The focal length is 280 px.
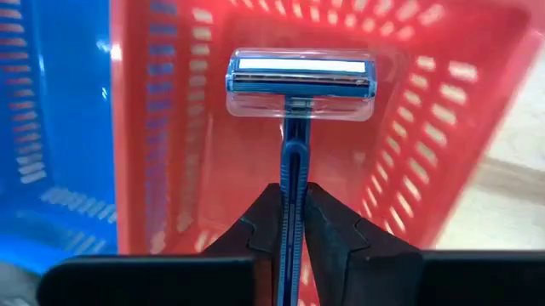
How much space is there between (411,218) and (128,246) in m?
0.114

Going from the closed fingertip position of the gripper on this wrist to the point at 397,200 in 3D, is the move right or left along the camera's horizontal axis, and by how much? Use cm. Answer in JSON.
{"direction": "right", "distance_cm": 4.3}

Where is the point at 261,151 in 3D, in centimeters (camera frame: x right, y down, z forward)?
(-0.6, -0.1, 15.2)

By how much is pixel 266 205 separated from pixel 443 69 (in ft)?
0.266

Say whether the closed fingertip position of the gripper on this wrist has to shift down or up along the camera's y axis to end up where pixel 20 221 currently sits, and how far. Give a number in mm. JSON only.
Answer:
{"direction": "down", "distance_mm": 22}

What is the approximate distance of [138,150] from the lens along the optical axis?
0.347ft

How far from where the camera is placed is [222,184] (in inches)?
6.51

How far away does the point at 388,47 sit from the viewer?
12.1 cm

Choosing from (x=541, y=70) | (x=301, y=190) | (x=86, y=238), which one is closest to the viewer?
(x=301, y=190)

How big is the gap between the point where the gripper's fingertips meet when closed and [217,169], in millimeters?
68

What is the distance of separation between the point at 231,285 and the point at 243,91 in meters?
0.058

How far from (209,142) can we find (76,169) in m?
0.104

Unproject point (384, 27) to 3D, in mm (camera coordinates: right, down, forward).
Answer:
(46, -51, 111)

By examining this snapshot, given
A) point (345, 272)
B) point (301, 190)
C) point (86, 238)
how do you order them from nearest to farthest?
point (345, 272), point (301, 190), point (86, 238)

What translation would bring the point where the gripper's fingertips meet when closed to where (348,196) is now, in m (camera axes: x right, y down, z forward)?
(0.031, 0.005, 0.041)

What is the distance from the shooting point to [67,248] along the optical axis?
153 millimetres

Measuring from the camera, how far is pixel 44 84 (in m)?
0.165

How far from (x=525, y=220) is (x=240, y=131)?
0.152 m

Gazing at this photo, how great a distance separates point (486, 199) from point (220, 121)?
0.468 feet

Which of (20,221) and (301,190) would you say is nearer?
(301,190)

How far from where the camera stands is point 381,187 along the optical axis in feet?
0.432

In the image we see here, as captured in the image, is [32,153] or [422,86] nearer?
[422,86]

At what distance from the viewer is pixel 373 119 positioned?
13.3 centimetres

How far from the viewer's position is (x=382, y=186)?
0.131 meters

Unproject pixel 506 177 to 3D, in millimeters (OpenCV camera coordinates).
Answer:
(114, 12, 132)

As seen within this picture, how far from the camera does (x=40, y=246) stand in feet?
0.499
